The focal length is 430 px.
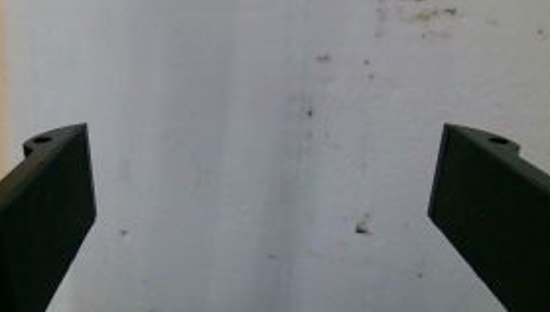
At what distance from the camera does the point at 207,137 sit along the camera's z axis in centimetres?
26.1

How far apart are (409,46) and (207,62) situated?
0.369 feet

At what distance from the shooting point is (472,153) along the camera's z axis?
3.84 inches

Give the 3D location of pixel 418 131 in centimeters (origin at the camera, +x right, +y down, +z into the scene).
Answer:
(7.8, -1.4, 24.6)

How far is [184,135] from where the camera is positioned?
0.263 meters

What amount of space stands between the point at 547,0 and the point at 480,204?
0.598 feet

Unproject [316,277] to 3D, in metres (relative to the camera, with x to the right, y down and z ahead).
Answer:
(0.025, 0.075, 0.272)

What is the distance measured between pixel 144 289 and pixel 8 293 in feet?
0.780

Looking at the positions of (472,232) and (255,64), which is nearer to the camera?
(472,232)

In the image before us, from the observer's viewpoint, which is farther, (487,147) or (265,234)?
(265,234)

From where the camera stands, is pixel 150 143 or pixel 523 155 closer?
pixel 523 155

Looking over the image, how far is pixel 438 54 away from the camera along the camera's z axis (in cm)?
23.6

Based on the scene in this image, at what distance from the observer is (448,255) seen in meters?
0.260

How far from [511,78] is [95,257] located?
0.277m

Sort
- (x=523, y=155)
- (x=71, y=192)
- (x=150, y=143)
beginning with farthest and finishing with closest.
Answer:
(x=150, y=143) → (x=523, y=155) → (x=71, y=192)

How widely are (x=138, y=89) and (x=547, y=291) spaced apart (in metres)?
0.233

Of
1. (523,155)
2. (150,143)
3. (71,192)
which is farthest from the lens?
(150,143)

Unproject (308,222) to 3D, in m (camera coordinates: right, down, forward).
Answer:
(0.019, 0.040, 0.265)

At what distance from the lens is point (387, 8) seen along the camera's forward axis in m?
0.234

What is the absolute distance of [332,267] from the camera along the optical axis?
10.61 inches

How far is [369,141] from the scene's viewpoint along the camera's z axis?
9.86 inches

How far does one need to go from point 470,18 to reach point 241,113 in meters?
0.132

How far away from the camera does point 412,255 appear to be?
262 millimetres
